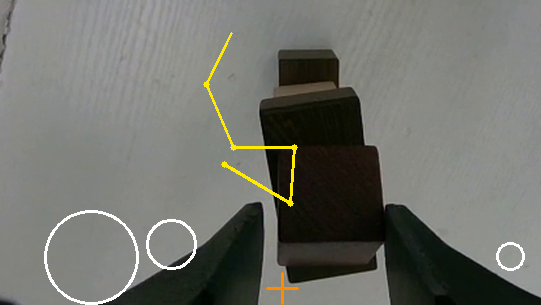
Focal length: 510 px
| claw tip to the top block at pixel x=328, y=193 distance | 0.008 m |
